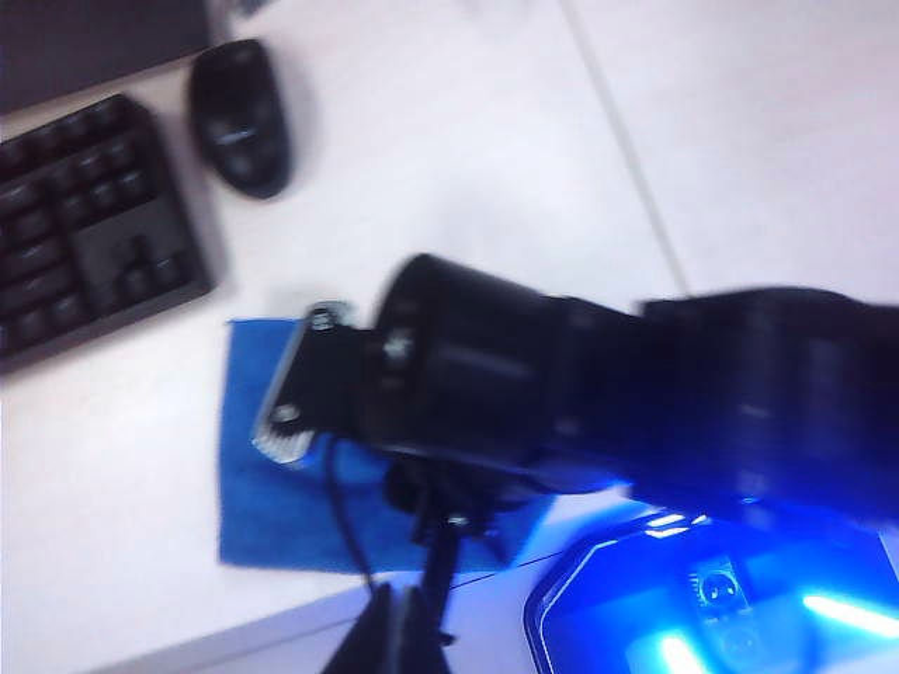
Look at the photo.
Query: If the gripper swept sideways toward the bright blue rag, which of its sides, left or right, would the gripper reach first, as seen from the camera?
Result: Right
Query: If you faced the camera, which of your ears, left or right, would be farther from the black mouse?
Result: Left
Query: In image coordinates where y increases downward, which object has the bigger y value: the bright blue rag or the black mouse?
Result: The bright blue rag
Query: Would lifting the black mouse straight up in the picture leave it on the left side of the image?
Result: Yes
